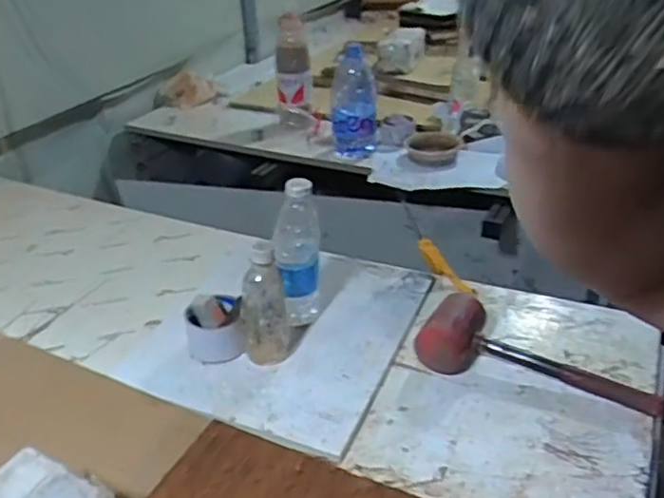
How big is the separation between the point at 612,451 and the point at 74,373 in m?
0.653

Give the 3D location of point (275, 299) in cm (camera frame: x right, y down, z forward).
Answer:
(-7.1, 6.3, 76.9)

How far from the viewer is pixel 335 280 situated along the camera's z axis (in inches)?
37.95

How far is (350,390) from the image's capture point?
759 millimetres

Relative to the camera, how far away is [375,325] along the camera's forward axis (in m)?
0.869

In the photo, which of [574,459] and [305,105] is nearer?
[574,459]

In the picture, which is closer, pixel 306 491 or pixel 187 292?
pixel 306 491

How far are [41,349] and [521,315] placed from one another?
675 mm

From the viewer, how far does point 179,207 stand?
5.189ft

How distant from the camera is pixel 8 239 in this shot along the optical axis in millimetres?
1117

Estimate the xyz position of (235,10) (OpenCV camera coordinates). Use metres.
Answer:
(-0.290, -0.711, 1.848)

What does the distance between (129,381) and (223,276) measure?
26.7cm

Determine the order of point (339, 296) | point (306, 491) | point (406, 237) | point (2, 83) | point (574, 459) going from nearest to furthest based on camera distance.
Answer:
point (306, 491) < point (574, 459) < point (339, 296) < point (2, 83) < point (406, 237)

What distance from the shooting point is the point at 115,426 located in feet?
2.408

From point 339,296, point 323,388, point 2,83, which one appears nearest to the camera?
point 323,388

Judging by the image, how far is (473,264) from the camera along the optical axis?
4.999 ft

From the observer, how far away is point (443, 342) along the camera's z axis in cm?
77.7

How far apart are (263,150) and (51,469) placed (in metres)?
1.037

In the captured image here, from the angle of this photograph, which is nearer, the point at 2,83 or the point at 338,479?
the point at 338,479

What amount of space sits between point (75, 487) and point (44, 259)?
0.622 meters

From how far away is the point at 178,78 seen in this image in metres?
1.720

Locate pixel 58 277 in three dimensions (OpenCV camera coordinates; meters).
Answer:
(-0.451, 0.046, 1.005)

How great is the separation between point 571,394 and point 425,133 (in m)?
0.818
